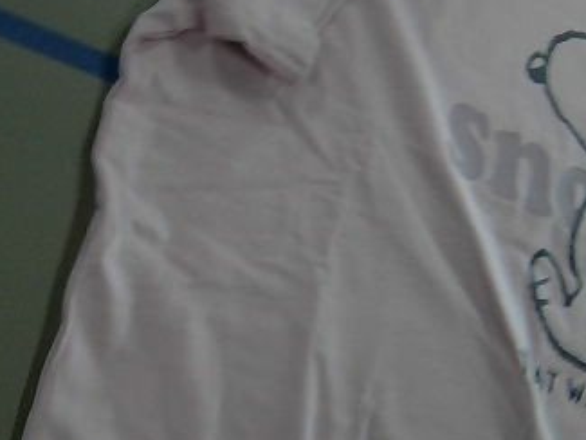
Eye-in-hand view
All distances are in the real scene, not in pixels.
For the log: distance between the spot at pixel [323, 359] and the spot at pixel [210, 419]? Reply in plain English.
Straight line: 5.2 cm.
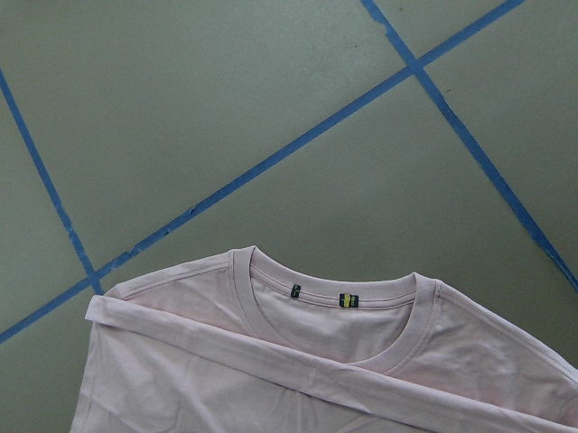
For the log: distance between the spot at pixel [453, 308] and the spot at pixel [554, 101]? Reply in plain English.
Straight line: 20.3 cm.
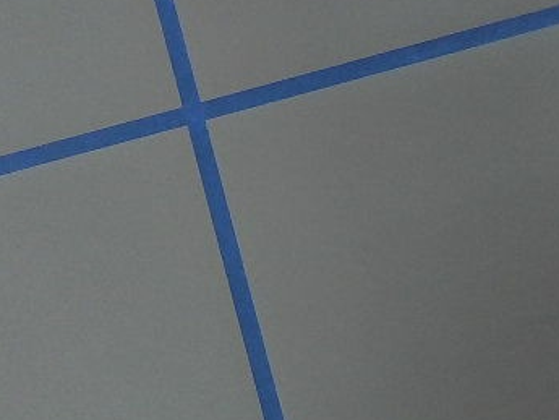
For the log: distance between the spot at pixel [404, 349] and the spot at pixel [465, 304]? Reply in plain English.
Straight line: 4.0 cm.
